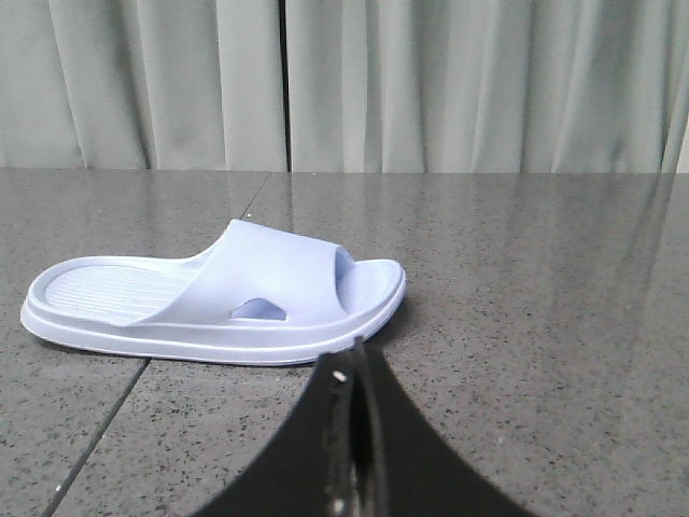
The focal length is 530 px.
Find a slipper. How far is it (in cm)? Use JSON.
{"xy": [227, 296], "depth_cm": 30.0}
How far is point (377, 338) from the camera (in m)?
0.33
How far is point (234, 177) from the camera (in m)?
0.72
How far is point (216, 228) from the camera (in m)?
0.53
